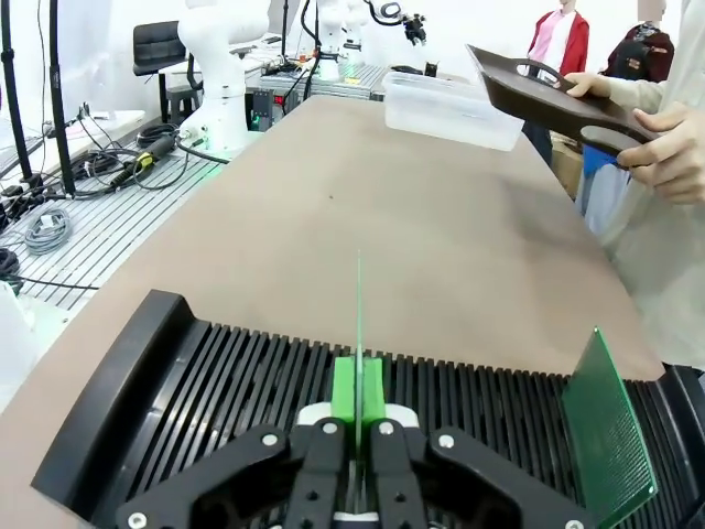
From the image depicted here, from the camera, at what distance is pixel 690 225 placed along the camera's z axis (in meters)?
0.390

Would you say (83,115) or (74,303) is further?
(83,115)

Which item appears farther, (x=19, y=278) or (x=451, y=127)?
(x=451, y=127)

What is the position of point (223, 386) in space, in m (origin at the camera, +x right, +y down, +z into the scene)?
(-0.087, 0.073, 0.249)

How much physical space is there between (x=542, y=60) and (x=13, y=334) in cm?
291.7

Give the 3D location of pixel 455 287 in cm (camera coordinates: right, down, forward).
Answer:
(10.6, 1.0, 39.8)

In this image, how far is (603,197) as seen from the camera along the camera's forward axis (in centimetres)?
193.8

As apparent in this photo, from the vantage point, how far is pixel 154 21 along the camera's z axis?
8.246 feet

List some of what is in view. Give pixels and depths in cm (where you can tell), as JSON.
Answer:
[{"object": "PCB", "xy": [359, 320]}, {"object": "black rack", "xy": [220, 387], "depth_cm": 24.9}]

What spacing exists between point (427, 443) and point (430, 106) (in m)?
0.772

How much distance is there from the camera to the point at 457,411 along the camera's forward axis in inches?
9.96

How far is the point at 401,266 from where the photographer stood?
41.6cm

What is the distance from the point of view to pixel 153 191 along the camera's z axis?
31.08 inches

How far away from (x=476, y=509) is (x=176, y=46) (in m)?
3.334

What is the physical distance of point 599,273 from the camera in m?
0.453

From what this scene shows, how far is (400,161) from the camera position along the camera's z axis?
0.663 metres

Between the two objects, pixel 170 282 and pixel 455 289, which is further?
pixel 455 289

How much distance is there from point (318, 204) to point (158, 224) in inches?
14.48
